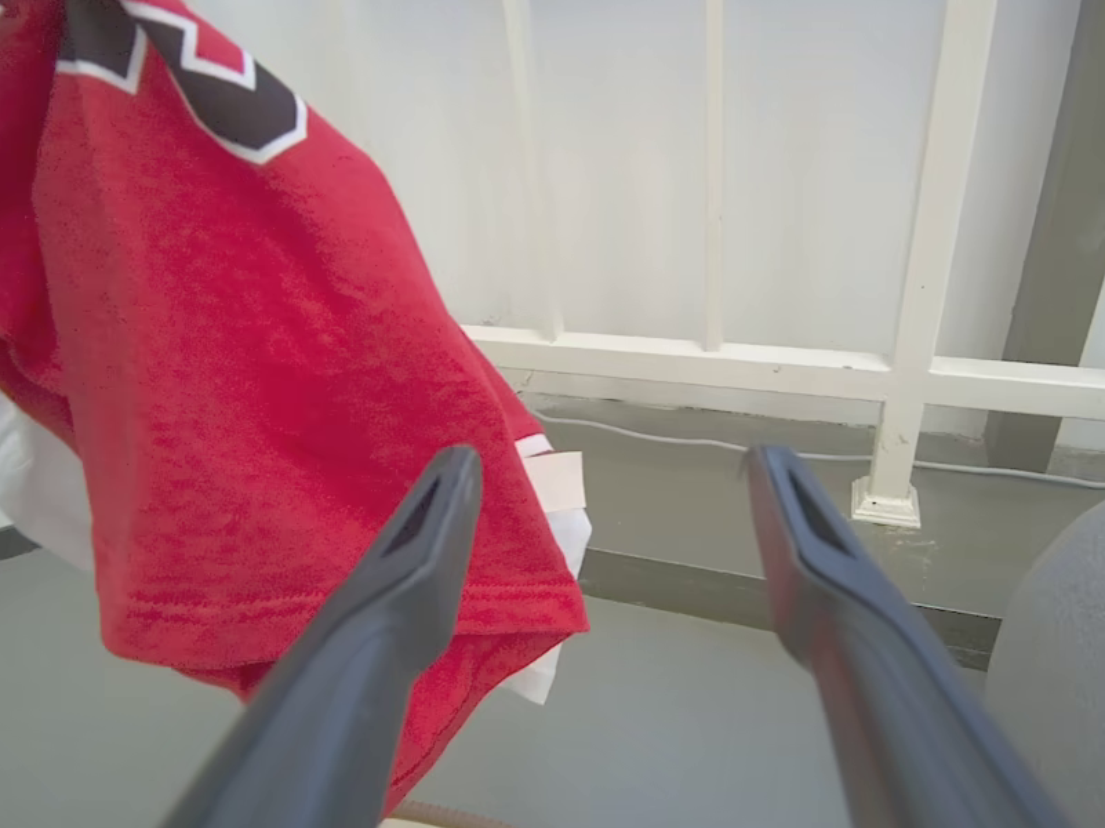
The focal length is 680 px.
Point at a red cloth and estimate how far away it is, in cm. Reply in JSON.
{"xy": [145, 257], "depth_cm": 16.4}
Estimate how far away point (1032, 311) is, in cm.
82.4
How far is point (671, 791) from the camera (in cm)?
59.7
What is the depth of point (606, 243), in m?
1.035
